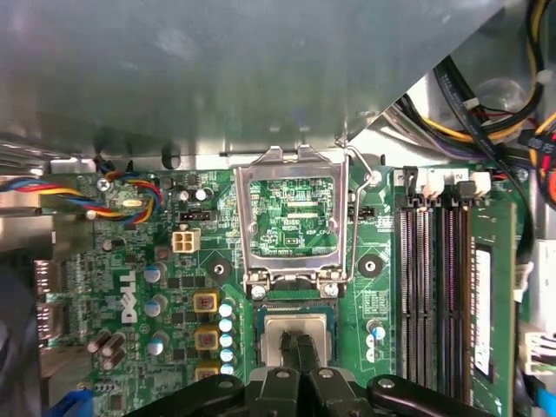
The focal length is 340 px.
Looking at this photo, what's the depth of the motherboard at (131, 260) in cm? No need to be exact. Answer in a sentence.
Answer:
I'd estimate 17 centimetres.
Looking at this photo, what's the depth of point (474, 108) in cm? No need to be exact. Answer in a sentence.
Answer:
I'd estimate 17 centimetres.
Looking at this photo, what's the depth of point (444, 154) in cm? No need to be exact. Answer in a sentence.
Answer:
I'd estimate 18 centimetres.
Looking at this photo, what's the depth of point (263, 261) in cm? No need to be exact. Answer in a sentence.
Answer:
I'd estimate 17 centimetres.
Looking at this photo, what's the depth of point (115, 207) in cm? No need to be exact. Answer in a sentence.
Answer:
I'd estimate 17 centimetres.
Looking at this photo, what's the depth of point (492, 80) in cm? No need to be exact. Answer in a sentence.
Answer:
I'd estimate 18 centimetres.
